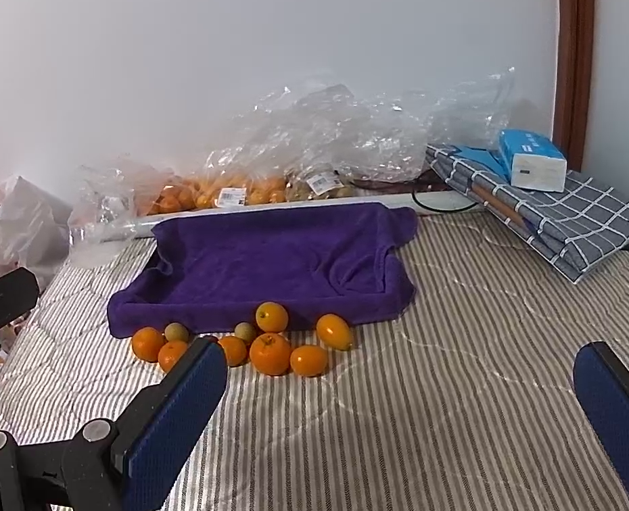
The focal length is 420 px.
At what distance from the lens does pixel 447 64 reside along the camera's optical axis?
669 millimetres

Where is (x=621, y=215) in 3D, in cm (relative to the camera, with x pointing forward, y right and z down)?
(48.6, 44.5, -5.2)

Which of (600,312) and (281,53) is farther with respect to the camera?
(281,53)

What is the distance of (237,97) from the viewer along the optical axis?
2.335 ft

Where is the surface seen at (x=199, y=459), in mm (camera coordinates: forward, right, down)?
(341, -113, 185)

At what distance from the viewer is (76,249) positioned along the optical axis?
0.557m

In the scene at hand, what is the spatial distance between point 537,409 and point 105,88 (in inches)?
33.49

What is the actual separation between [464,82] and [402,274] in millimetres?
435

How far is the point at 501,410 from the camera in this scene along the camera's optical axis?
33.1cm

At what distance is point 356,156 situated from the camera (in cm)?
67.7

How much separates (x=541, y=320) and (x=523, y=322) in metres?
0.021

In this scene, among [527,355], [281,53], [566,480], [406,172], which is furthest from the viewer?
[281,53]

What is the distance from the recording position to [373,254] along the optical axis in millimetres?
536

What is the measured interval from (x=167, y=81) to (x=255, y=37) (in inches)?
7.25

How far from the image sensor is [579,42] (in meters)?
0.582

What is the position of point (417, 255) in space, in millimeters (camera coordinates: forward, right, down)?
(541, 136, 1)

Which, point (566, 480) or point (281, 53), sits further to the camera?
point (281, 53)

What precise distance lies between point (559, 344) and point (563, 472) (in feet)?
0.498

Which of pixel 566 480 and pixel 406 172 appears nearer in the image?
pixel 566 480

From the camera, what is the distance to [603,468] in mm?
253

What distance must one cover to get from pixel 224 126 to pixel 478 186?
1.514ft

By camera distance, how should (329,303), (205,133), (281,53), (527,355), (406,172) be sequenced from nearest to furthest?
(527,355) < (329,303) < (406,172) < (281,53) < (205,133)

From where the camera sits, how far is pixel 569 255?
43.3cm
